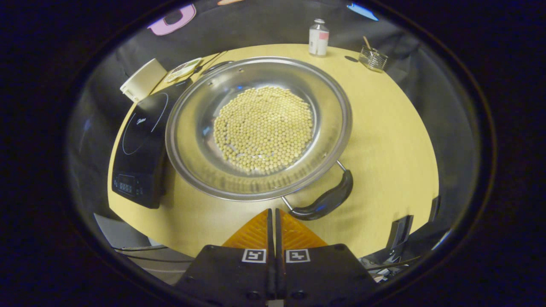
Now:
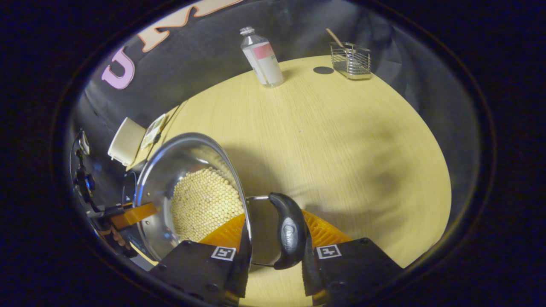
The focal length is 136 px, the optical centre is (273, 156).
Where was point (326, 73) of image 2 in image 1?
[352, 61]
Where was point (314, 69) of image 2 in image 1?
[344, 56]
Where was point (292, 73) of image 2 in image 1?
[330, 54]
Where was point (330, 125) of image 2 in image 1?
[359, 86]
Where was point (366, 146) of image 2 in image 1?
[378, 101]
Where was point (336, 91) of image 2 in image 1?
[360, 72]
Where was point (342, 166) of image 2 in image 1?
[367, 105]
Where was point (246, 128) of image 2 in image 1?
hidden
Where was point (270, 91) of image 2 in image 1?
[316, 59]
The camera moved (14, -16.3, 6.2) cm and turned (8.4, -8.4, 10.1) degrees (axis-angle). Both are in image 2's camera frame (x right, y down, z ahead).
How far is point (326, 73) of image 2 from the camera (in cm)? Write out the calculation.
In image 1: (352, 61)
Lens distortion: too large to triangulate
Depth ≈ 28.4 cm
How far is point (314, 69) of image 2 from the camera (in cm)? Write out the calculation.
In image 1: (344, 56)
Lens distortion: too large to triangulate
Depth ≈ 30.8 cm
